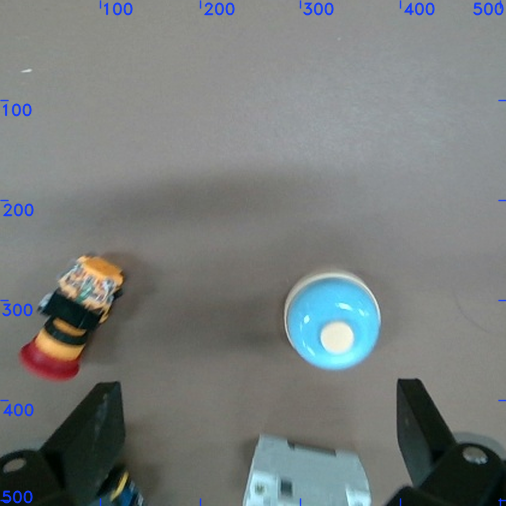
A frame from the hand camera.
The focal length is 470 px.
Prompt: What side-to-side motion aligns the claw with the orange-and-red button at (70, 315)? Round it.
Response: Left: 13 cm

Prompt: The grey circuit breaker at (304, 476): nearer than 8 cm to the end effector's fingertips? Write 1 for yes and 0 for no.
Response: 0

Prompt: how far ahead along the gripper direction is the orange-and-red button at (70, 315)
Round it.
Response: 13 cm

